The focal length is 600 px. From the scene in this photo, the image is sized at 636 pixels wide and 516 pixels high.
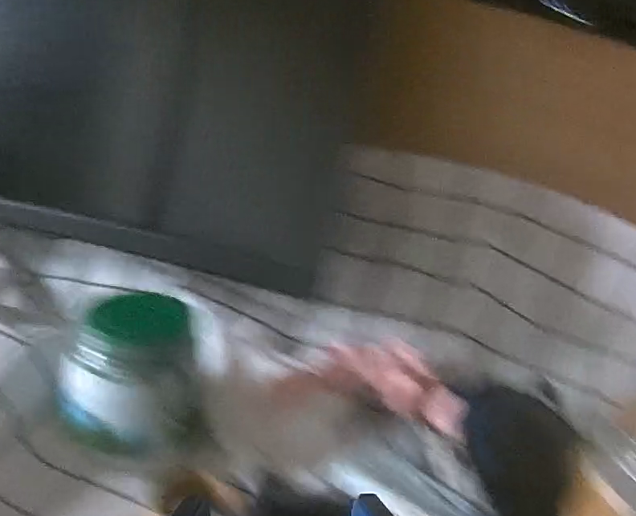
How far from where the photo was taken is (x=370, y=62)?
346 millimetres

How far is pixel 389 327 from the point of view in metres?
0.438

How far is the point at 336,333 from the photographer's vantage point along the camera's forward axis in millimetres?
446

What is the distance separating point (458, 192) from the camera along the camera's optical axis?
441 mm

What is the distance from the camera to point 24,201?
0.424 m

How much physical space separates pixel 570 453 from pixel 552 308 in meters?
0.149

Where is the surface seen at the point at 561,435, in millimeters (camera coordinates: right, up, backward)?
(149, -102, -333)

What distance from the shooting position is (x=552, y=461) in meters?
0.310

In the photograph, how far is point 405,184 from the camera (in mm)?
453

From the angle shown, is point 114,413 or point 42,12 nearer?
point 114,413

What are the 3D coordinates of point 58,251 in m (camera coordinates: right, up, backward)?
(-0.229, 0.011, -0.503)

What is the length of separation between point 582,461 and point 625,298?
6.90 inches

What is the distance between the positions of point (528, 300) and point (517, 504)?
0.198m

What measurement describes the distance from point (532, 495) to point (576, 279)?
0.200 m

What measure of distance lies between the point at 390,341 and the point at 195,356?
170 mm

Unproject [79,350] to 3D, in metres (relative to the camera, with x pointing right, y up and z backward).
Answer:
(-0.126, -0.046, -0.300)

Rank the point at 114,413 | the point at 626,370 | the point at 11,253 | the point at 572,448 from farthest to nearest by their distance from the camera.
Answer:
the point at 11,253 → the point at 626,370 → the point at 572,448 → the point at 114,413

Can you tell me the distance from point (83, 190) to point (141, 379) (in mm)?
180

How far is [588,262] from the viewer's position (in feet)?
1.392

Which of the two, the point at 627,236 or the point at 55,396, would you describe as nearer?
the point at 55,396

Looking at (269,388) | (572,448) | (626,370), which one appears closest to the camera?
(572,448)

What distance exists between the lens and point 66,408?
1.009 feet

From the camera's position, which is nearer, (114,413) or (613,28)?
(114,413)
